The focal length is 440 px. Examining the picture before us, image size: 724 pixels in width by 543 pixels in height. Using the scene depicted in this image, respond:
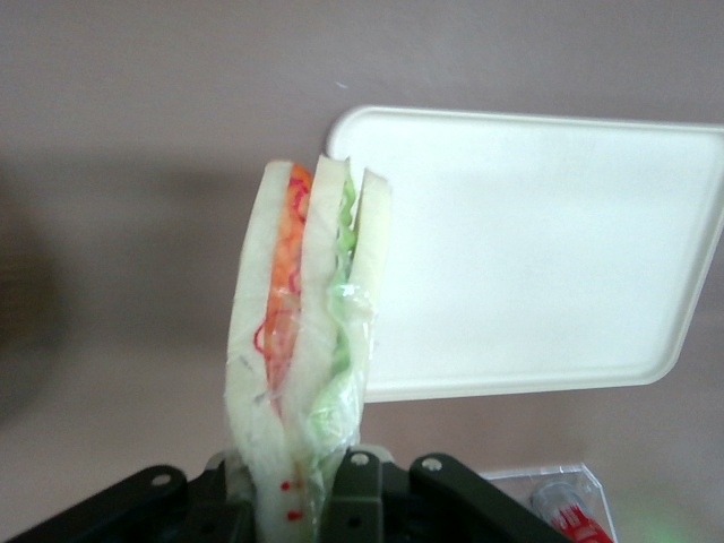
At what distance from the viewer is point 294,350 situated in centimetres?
11.5

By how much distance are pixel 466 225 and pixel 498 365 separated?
6.21 inches

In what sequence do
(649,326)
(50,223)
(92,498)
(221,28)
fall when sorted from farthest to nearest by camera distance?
1. (649,326)
2. (50,223)
3. (221,28)
4. (92,498)

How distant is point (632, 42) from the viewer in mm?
366

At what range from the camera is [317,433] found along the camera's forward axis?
108mm

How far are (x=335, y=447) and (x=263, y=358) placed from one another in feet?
0.10

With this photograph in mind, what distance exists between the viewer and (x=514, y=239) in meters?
0.41

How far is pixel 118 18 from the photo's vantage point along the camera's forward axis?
0.997ft

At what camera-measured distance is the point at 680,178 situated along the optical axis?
16.34 inches

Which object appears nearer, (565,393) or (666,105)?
(666,105)

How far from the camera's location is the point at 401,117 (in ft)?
1.17

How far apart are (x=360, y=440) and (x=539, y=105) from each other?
36.5 cm

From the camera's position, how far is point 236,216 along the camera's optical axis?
1.191ft

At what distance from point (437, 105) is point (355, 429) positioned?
309mm

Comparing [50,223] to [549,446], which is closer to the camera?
[50,223]

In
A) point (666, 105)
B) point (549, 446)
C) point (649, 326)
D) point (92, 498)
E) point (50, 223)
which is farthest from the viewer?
point (549, 446)

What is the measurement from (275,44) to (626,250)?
0.37m

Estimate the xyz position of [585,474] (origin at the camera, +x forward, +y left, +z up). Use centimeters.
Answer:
(52.6, -26.6, -23.8)

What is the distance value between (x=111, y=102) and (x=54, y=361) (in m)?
0.23

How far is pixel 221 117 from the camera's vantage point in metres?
0.34

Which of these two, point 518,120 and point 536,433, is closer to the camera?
point 518,120

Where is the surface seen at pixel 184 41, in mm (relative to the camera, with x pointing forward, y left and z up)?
(315, 130, 170)

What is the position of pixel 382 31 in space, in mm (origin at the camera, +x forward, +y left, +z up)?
(333, -13, 188)
